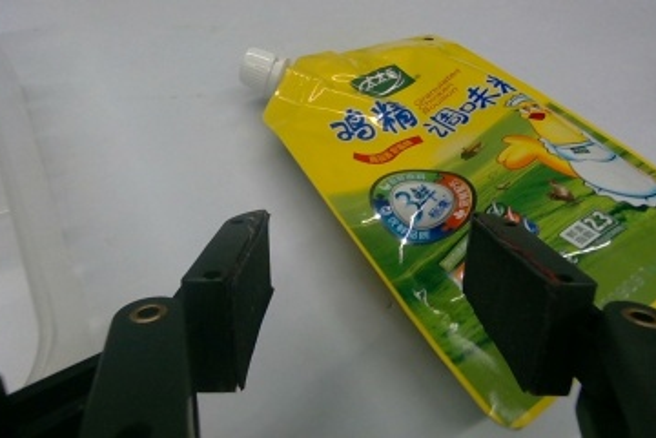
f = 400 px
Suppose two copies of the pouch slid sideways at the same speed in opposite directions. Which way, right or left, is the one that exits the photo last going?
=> left
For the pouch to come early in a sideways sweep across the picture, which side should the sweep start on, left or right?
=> right
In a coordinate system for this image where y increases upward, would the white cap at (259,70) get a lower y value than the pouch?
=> no
